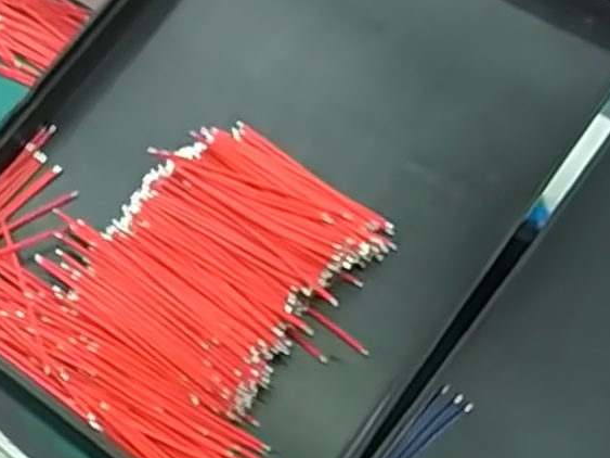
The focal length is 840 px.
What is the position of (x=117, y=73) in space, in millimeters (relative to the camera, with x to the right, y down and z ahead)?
(-84, -69, 373)

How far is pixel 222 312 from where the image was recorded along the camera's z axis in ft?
1.043

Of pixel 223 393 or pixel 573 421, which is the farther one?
pixel 573 421

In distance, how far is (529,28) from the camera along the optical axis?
0.393 metres

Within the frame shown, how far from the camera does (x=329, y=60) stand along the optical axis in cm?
39.5

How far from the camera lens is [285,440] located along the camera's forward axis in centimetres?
31.4

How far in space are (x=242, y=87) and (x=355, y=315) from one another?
0.120 m

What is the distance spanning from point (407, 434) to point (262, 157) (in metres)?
0.123

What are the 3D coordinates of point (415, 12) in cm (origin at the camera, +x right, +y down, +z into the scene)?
(4.7, -9.6, 40.4)

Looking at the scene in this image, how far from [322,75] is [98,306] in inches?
5.92

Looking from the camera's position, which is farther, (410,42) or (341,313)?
(410,42)

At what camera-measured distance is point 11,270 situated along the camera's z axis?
1.072ft

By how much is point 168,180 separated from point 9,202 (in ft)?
0.234

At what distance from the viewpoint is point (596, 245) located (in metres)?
0.385

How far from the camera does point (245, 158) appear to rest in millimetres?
344

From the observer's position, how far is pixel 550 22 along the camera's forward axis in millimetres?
392

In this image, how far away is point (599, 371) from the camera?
0.384 m

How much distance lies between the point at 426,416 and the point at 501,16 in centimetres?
18.3

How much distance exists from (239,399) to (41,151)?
0.461 feet

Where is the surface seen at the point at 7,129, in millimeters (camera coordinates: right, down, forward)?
(-124, -42, 338)

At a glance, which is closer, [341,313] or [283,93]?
[341,313]
